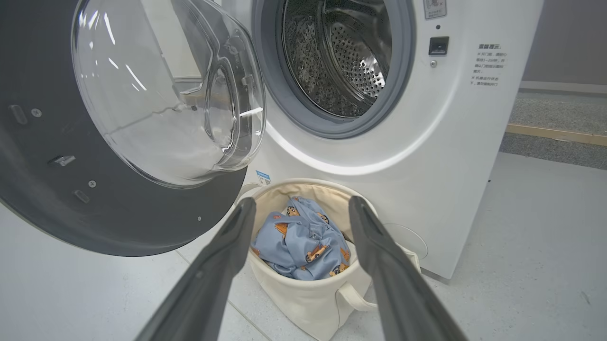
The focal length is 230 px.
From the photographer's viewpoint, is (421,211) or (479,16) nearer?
(479,16)

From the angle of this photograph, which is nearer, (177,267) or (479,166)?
(479,166)

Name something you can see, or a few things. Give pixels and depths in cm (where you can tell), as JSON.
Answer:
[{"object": "clothes", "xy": [303, 241], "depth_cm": 39.6}, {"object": "steel drum", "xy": [336, 62]}]

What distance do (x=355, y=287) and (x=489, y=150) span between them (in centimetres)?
28.7

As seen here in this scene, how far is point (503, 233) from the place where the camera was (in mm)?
587

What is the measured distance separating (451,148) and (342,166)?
0.24 metres

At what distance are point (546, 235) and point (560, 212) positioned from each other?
0.12 meters

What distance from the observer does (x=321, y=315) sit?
1.266ft

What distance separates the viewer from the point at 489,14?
24.1 centimetres

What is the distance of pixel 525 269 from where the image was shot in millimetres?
507

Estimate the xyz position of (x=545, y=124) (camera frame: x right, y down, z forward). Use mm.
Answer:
(830, -153, 750)

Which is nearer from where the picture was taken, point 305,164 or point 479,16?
point 479,16

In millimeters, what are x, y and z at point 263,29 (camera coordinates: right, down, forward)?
(-77, -293, 481)

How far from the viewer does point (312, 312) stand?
14.94 inches

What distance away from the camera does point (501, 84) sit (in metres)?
0.27

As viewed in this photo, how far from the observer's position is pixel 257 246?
0.42 metres

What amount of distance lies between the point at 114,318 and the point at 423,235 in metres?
0.79

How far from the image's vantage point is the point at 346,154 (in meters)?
0.52
